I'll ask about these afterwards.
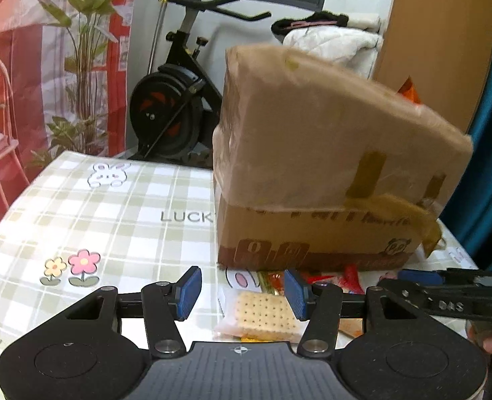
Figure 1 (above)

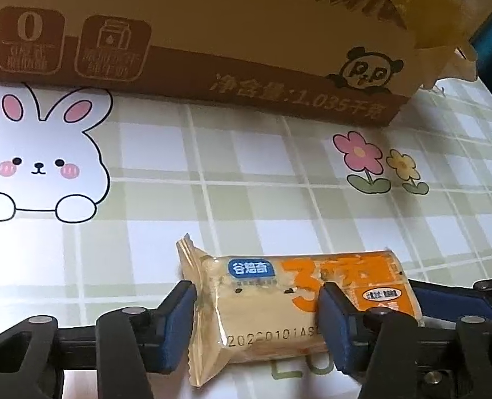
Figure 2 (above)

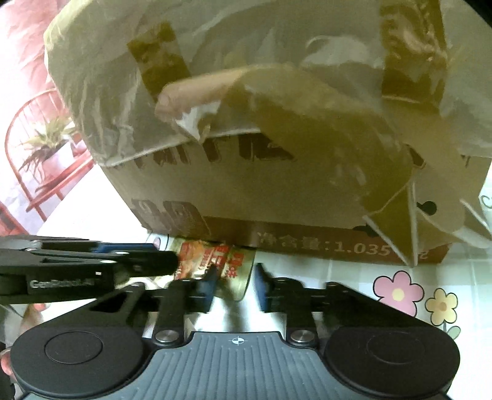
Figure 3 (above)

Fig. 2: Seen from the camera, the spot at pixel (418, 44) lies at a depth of 23.7 centimetres.
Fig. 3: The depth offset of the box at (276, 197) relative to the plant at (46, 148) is -49.4 centimetres.
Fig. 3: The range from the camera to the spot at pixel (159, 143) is 13.2 centimetres.
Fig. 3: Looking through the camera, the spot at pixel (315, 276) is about 15.7 centimetres away.
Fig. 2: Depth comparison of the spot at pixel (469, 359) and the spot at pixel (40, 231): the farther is the spot at pixel (40, 231).
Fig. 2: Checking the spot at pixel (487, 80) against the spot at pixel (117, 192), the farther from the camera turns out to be the spot at pixel (487, 80).
